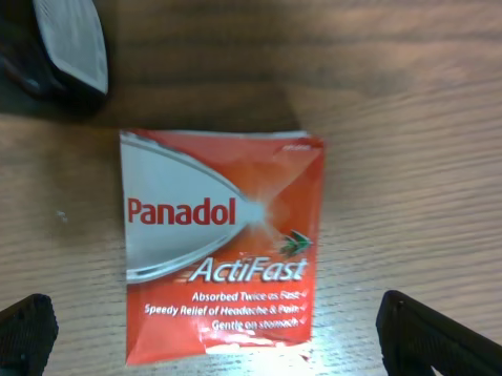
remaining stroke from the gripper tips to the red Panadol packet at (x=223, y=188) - 1.3 in.
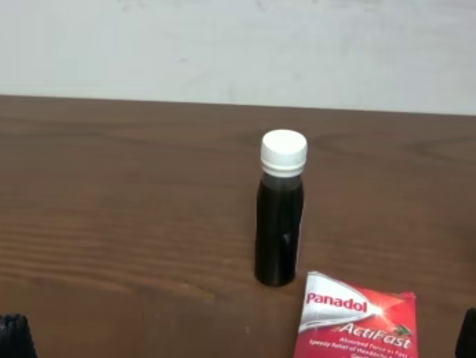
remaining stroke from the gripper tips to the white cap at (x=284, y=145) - 7.7 in.
